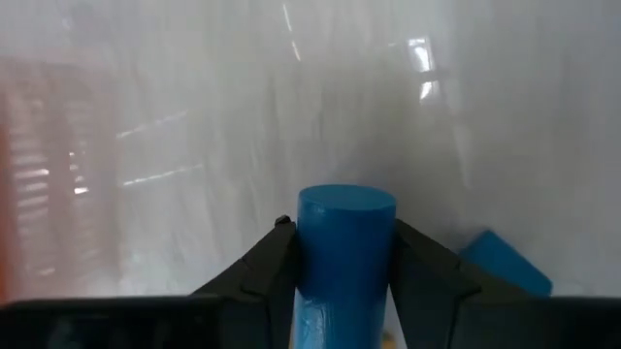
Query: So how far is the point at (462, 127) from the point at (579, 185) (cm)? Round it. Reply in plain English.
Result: They're about 4 cm apart.
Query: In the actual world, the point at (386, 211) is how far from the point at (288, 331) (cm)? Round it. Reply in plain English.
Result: approx 4 cm
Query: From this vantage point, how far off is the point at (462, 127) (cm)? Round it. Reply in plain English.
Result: Around 10 cm.
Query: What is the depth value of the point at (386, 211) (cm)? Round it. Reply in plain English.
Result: It's about 9 cm away.
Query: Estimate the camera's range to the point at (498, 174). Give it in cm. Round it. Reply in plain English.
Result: It's 11 cm away.
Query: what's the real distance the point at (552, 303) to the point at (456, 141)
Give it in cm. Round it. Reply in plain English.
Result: That's roughly 7 cm.
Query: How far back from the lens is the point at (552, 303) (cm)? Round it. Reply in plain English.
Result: Close to 4 cm.
